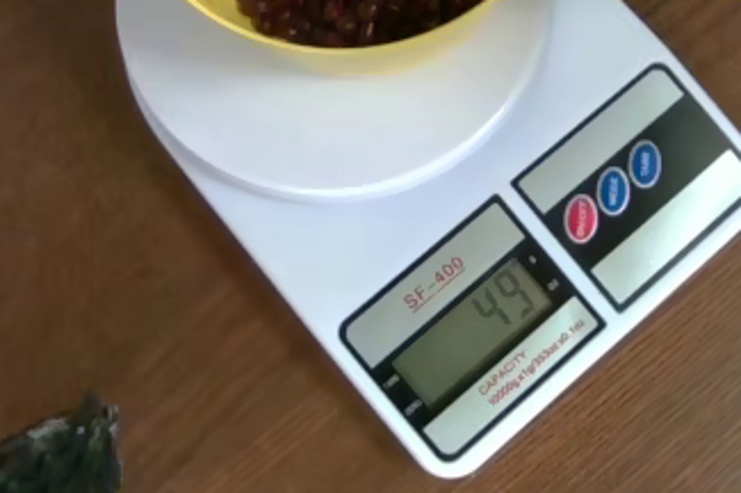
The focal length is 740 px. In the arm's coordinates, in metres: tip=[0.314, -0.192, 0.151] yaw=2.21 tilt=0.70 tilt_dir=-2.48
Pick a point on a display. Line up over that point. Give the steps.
Display: pixel (459, 345)
Where the gripper would land: (477, 413)
Error right in the image: about -0.006 m
Error up in the image: about 0.022 m
Image right, in the arm's axes = (cos(yaw), sin(yaw)) = (cos(2.21), sin(2.21)) = (-0.597, 0.803)
Image up, in the arm's axes = (-sin(yaw), cos(yaw)) = (-0.803, -0.597)
Move = error right * image right + error up * image up = -0.006 * (-0.597, 0.803) + 0.022 * (-0.803, -0.597) = (-0.014, -0.018) m
New position = tip + move = (0.314, -0.192) + (-0.014, -0.018) = (0.300, -0.210) m
Length of the move = sqrt((-0.014)^2 + (-0.018)^2) = 0.023 m
Lined up already (within 0.02 m)? 0.023 >= 0.02, so no
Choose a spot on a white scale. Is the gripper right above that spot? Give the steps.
White scale: pixel (479, 201)
Where the gripper would land: (477, 413)
Error right in the image: about 0.000 m
Error up in the image: about 0.067 m
Image right, in the arm's axes = (cos(yaw), sin(yaw)) = (cos(2.21), sin(2.21)) = (-0.597, 0.803)
Image up, in the arm's axes = (-sin(yaw), cos(yaw)) = (-0.803, -0.597)
Move = error right * image right + error up * image up = 0.000 * (-0.597, 0.803) + 0.067 * (-0.803, -0.597) = (-0.054, -0.040) m
New position = tip + move = (0.314, -0.192) + (-0.054, -0.040) = (0.260, -0.232) m
Length of the move = sqrt((-0.054)^2 + (-0.040)^2) = 0.067 m
Lined up (within 0.02 m)? 0.067 >= 0.02, so no
